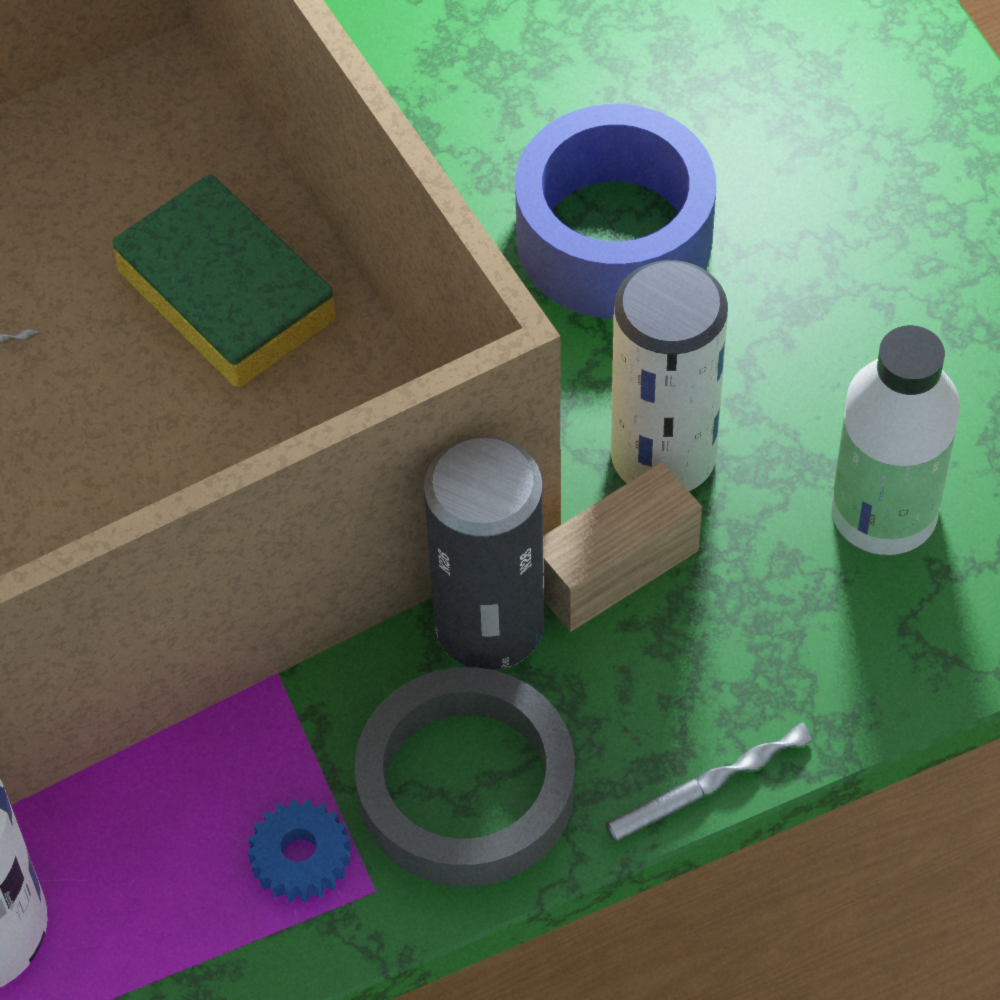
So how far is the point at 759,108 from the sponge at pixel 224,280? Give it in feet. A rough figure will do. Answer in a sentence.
The distance from the point at 759,108 to the sponge at pixel 224,280 is 1 ft.

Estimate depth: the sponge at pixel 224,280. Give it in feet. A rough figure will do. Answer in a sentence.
The camera sees the sponge at pixel 224,280 at a depth of 5 ft.

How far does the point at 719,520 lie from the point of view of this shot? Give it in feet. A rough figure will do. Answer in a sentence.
Measured from the camera, the point at 719,520 is 5 ft away.

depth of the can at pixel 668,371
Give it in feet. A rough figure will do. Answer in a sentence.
The distance between the camera and the can at pixel 668,371 comes out to 4 ft.

